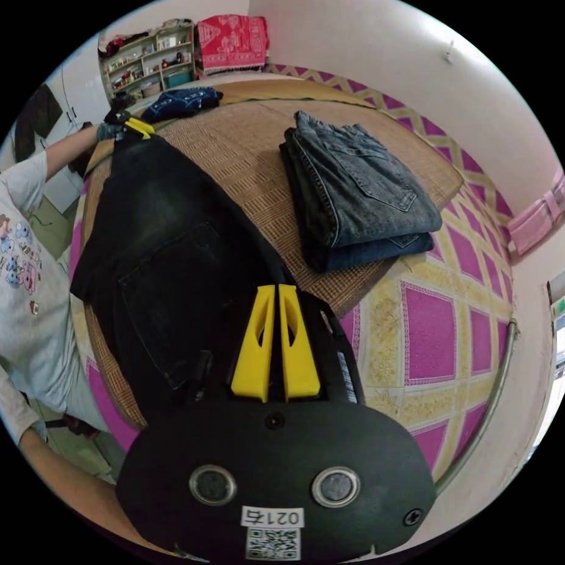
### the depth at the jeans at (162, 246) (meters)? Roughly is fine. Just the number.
0.24

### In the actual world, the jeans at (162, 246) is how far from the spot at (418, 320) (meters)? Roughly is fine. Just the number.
0.48

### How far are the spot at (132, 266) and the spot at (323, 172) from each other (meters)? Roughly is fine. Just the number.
0.36

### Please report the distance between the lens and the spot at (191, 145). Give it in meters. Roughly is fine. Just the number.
0.39

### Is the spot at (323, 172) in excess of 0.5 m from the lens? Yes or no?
no

